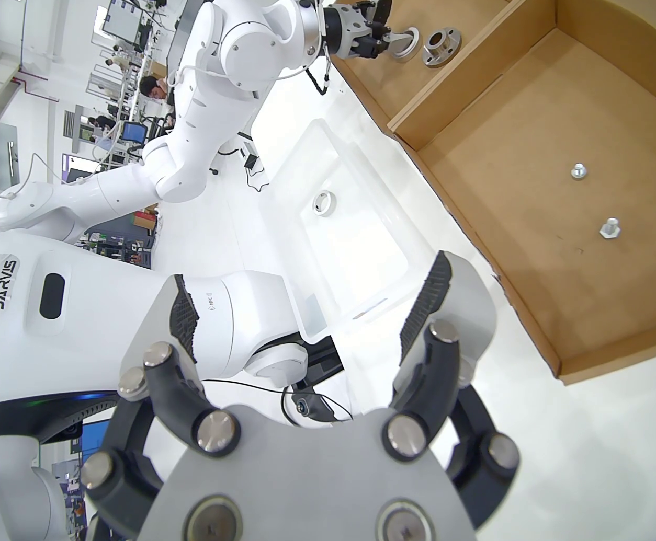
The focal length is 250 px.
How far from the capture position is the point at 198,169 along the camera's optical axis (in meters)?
0.422

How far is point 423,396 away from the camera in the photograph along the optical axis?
66 millimetres

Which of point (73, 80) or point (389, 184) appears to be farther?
point (73, 80)

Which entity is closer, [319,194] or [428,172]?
[428,172]

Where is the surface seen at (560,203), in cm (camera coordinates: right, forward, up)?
(23.7, 24.9, 6.8)

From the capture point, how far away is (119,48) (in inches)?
136.88

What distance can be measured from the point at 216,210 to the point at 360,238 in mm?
2565

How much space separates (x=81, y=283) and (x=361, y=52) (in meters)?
0.524

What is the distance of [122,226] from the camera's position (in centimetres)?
371.5

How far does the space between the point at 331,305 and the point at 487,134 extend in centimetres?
34.3

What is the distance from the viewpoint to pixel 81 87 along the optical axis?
12.393 ft

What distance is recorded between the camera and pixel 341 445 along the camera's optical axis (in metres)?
0.057

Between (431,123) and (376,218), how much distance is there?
15.1cm

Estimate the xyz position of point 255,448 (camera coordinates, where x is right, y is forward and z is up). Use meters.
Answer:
(-0.017, 0.056, -0.041)

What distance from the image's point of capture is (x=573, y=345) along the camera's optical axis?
9.27 inches

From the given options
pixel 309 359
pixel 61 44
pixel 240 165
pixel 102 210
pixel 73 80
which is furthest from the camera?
pixel 73 80

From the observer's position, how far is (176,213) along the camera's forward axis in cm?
358.5

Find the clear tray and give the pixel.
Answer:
[369, 241]
